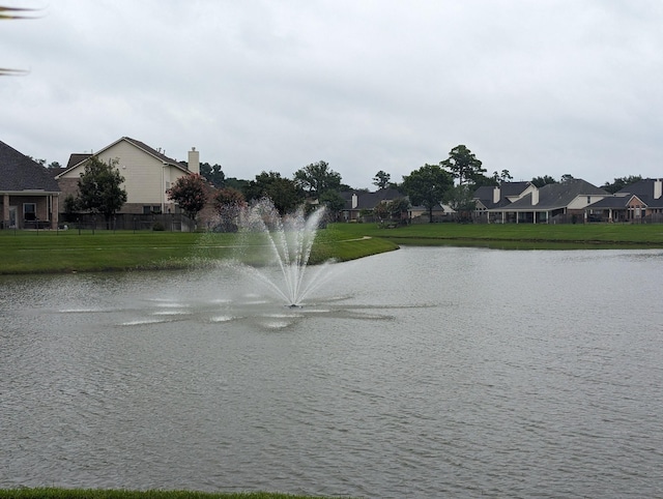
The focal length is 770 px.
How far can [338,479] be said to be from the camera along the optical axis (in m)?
12.6

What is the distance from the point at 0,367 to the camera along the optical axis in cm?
2058

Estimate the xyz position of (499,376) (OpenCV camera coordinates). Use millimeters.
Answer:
(4264, 3214, 19516)

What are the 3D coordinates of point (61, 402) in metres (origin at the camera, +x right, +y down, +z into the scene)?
(-5.99, 3.39, 17.09)

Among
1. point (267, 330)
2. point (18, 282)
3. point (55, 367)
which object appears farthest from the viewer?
point (18, 282)

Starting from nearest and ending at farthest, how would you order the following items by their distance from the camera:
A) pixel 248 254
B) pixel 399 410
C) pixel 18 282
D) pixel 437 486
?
pixel 437 486
pixel 399 410
pixel 18 282
pixel 248 254

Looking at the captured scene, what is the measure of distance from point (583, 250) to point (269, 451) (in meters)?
70.1

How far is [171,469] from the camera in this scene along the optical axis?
13.1 m

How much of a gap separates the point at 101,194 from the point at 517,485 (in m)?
67.1

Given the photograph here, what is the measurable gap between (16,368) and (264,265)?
1378 inches

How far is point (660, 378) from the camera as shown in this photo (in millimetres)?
19234

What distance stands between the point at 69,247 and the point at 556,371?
43.3m

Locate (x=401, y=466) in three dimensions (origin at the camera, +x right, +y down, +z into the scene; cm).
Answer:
(120, 373, 1323)

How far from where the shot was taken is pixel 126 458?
13.6 m

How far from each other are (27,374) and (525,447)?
12681 millimetres

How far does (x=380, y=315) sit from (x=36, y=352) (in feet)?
43.3

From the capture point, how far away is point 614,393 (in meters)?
17.7

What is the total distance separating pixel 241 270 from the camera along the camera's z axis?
168 ft

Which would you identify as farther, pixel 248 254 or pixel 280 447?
pixel 248 254

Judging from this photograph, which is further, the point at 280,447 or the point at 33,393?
the point at 33,393

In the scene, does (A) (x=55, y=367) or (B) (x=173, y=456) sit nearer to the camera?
(B) (x=173, y=456)

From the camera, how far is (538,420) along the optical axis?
15.7 metres

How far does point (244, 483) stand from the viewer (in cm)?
1243
